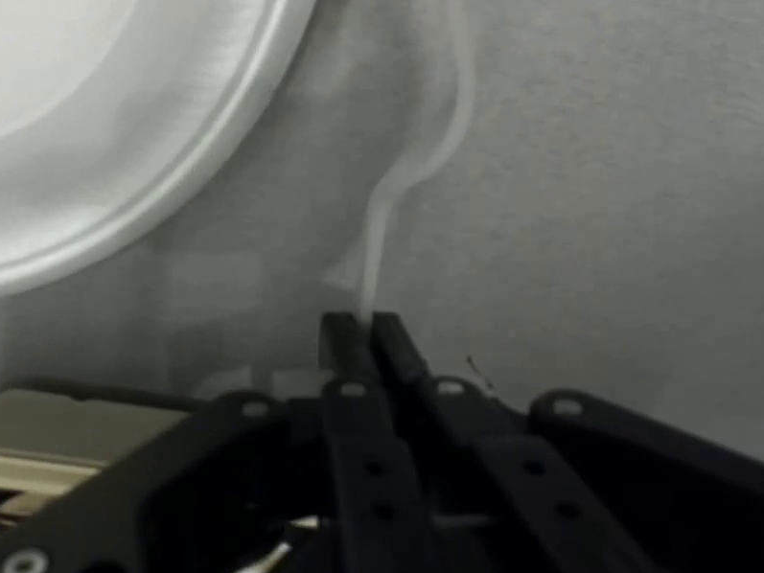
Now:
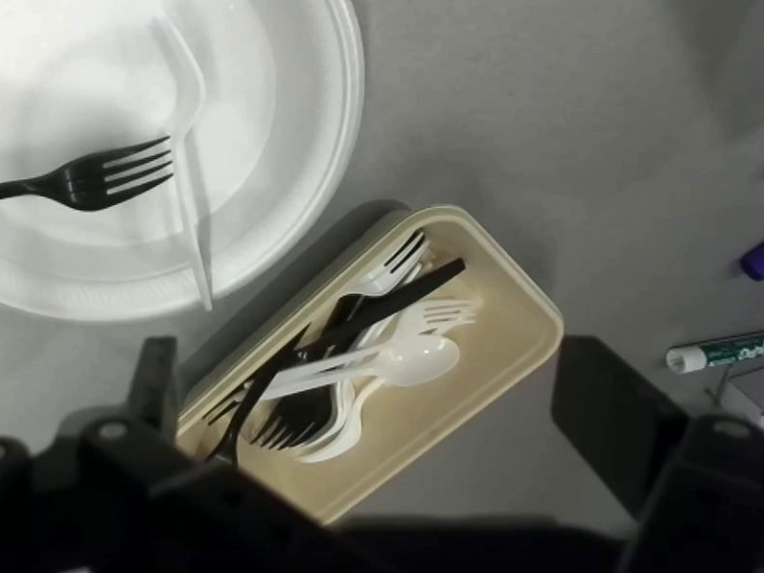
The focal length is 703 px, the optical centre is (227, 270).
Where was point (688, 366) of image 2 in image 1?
out of view
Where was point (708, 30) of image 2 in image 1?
out of view
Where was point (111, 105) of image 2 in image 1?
out of view
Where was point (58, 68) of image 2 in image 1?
out of view
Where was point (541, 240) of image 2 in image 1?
hidden
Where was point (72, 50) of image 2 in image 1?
out of view
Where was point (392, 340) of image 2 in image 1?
hidden
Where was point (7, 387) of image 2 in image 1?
out of view
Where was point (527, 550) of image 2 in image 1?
on the gripper
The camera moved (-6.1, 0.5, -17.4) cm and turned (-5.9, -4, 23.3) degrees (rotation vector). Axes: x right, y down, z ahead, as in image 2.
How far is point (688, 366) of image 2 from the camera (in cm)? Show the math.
In image 1: out of view, so can't triangulate
Depth by eye ≈ 50.5 cm
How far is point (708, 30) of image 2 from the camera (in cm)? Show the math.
In image 1: out of view, so can't triangulate
Depth by eye ≈ 37.0 cm
